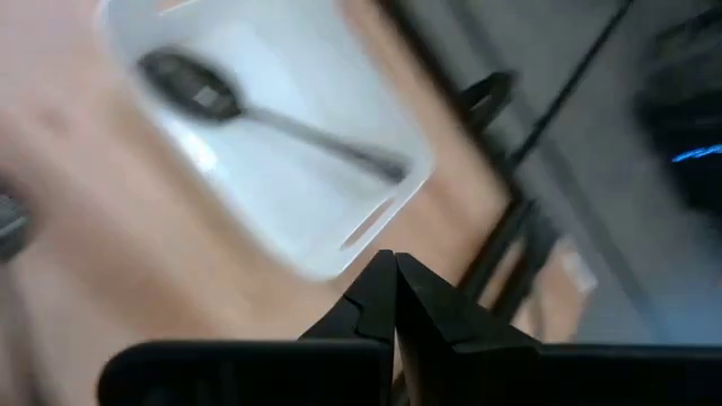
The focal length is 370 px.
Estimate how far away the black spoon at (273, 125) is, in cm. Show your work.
True size ~ 20.1 cm
Edges: (139, 61), (396, 183)
Apparent size = sqrt((396 - 139)**2 + (183 - 61)**2) = 284 px
Distance = focal length * true size / apparent size = 370 * 20.1 / 284 = 26.2 cm
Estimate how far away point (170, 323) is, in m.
0.251
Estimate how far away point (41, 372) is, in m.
0.213
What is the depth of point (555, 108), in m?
2.200
